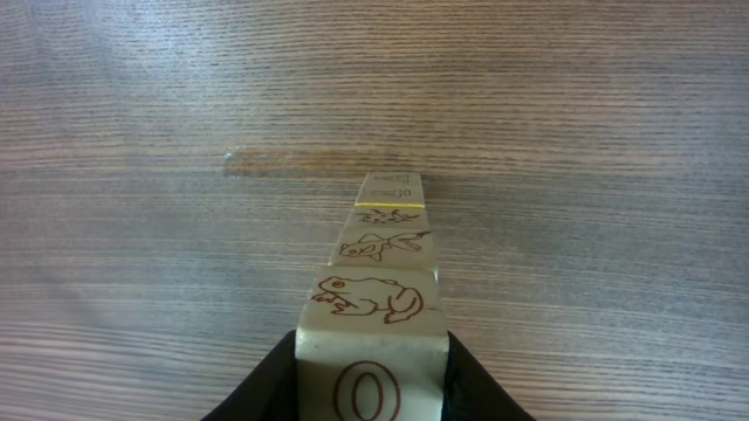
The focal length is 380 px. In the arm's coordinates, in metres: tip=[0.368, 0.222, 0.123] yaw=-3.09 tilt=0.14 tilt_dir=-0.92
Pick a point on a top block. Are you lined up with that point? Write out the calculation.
Top block: at (391, 188)
Spot straight below the gripper: (370, 348)
Gap right in the image ≈ 0.002 m
Gap up in the image ≈ 0.016 m
Image right, in the arm's axes = (cos(yaw), sin(yaw)) = (cos(-3.09), sin(-3.09)) = (-0.999, -0.052)
Image up, in the arm's axes = (-sin(yaw), cos(yaw)) = (0.052, -0.999)
Move = gap right × image right + gap up × image up = 0.002 × (-0.999, -0.052) + 0.016 × (0.052, -0.999) = (-0.001, -0.016) m
Goal = tip + move = (0.368, 0.222) + (-0.001, -0.016) = (0.367, 0.206) m
Length of the move = √((-0.001)² + (-0.016)²) = 0.016 m
Lined up (within 0.02 m)? 0.016 < 0.02, so yes
